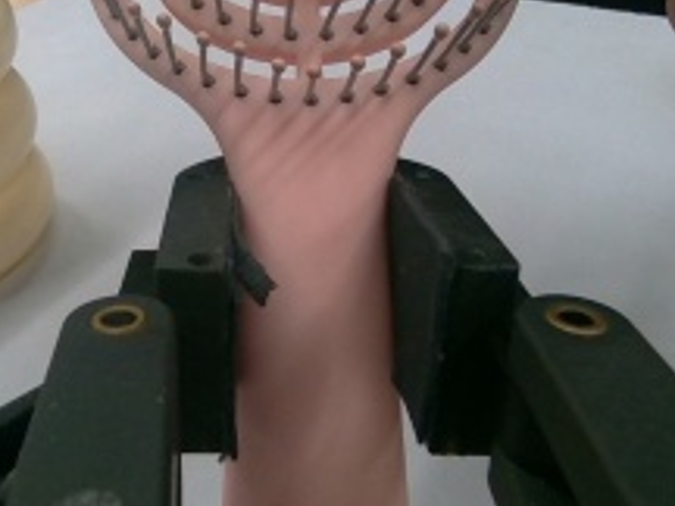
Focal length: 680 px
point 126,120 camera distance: 32.4 centimetres
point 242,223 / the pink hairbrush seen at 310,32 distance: 2.8 centimetres
